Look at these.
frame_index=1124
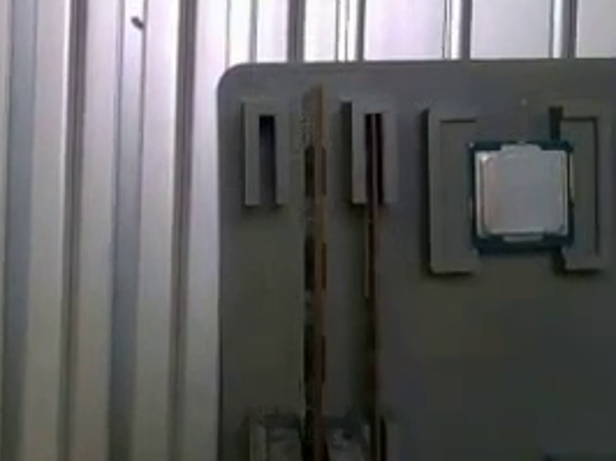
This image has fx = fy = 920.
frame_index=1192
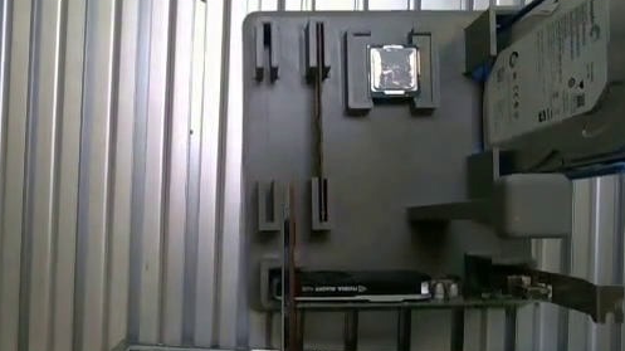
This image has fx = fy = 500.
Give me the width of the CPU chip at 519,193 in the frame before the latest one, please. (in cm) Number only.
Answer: 3.3
